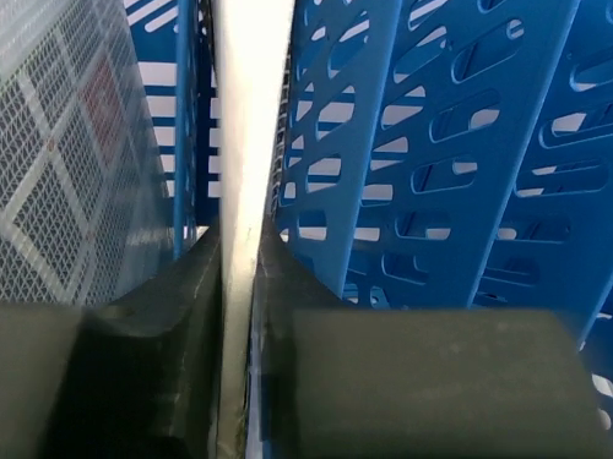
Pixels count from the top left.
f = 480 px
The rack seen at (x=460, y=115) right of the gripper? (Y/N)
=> Y
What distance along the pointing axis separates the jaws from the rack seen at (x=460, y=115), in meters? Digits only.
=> 0.049
